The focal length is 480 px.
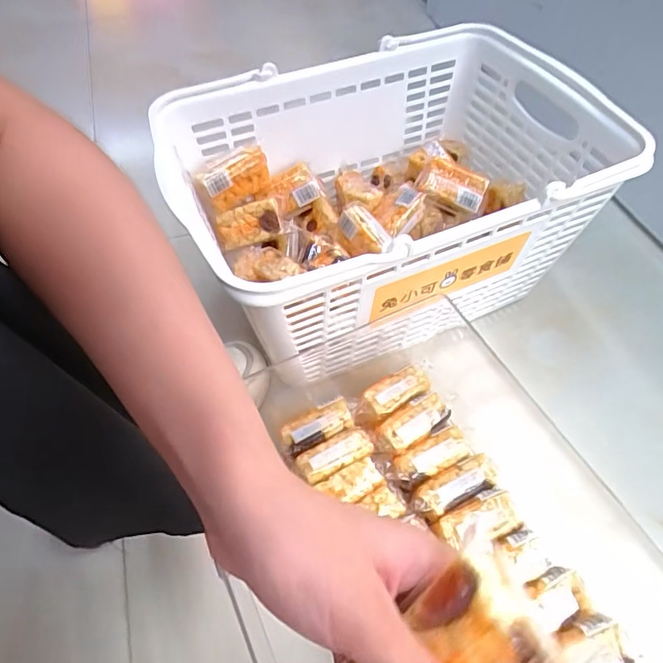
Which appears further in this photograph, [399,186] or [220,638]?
[399,186]

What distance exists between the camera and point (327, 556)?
0.168 meters

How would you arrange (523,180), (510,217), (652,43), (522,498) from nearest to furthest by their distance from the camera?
(510,217) → (522,498) → (523,180) → (652,43)

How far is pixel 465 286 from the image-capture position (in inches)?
19.78

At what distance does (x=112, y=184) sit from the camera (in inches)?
8.61

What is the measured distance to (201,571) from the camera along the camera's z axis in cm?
44.7

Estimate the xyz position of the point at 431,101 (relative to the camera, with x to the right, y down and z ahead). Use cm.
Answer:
(13.1, -30.0, 62.5)

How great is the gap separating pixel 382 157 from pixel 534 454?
16.42 inches

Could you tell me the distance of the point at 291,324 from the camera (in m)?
0.423

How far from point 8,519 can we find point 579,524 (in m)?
0.534

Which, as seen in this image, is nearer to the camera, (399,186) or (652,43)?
(399,186)

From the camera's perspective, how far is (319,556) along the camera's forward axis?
16.7cm

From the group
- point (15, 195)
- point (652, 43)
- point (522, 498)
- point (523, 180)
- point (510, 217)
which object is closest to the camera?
point (15, 195)

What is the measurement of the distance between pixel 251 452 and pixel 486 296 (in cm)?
43.1

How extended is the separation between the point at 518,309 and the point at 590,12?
3.429ft

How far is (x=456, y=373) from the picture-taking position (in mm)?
519

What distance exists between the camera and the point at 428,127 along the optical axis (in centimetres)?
64.5

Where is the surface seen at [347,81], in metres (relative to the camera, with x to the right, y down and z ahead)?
(0.019, -0.290, 0.554)

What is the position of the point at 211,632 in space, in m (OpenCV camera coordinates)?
(-0.107, 0.267, 0.432)

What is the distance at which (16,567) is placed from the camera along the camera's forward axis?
0.444 m

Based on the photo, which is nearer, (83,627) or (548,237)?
(83,627)

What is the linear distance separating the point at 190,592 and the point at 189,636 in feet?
0.112

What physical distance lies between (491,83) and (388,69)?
133mm
